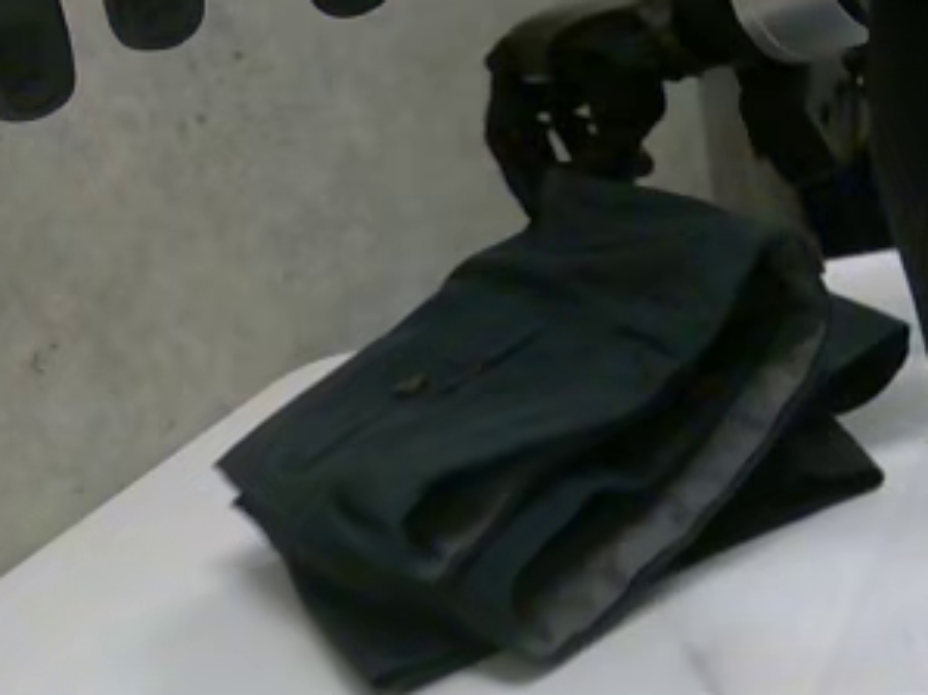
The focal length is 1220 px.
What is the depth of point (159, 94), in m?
0.908
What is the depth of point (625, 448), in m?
0.442
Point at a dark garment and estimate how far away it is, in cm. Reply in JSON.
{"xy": [606, 404], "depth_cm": 43.6}
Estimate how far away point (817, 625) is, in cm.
39.6
